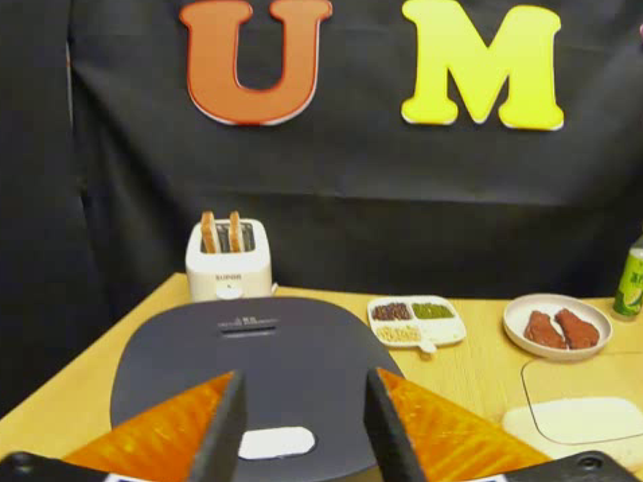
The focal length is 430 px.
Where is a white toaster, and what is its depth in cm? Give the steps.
Pixel: (229, 257)
Edges: (185, 263), (271, 255)
Size in the image = √((271 − 185)² + (263 − 255)²) = 86 px
Real size ≈ 12.6 cm
Depth = focal length × real size / size in the image = 430 × 12.6 / 86 = 63.0 cm
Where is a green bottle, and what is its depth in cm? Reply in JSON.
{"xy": [636, 269], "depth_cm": 62.3}
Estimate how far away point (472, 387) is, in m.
0.516
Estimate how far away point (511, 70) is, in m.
0.826
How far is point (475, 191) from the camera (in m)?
0.877
